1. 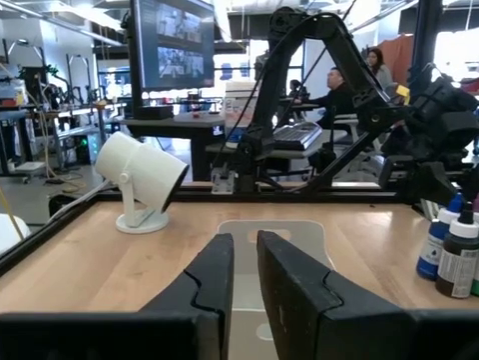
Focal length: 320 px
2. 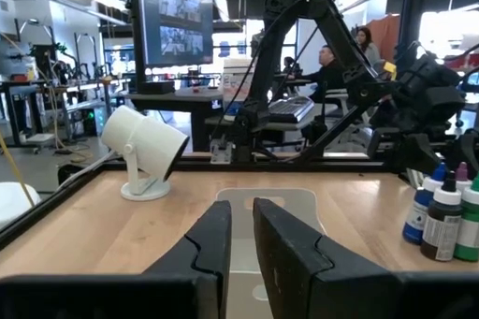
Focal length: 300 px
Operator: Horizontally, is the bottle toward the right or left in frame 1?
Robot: Right.
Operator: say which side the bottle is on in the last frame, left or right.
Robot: Right.
